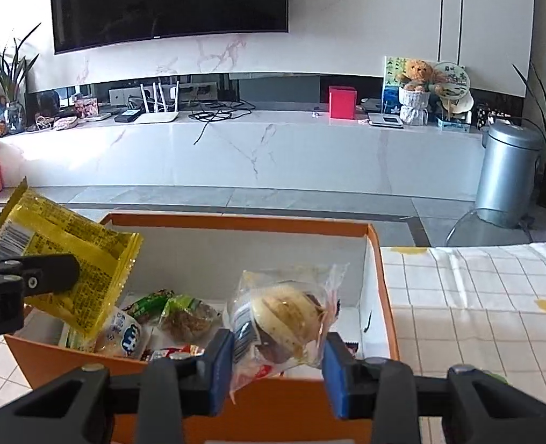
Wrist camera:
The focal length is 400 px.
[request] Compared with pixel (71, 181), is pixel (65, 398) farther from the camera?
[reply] Nope
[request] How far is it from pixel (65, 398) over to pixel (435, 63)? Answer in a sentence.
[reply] The actual distance between pixel (65, 398) and pixel (435, 63) is close to 195 centimeters.
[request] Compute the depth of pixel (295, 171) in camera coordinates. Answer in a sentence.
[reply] The image puts pixel (295, 171) at a depth of 177 centimeters.
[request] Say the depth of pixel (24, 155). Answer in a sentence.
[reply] Along the camera's viewing axis, pixel (24, 155) is 187 centimeters out.
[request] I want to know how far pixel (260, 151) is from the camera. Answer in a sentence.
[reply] The camera is separated from pixel (260, 151) by 175 centimeters.
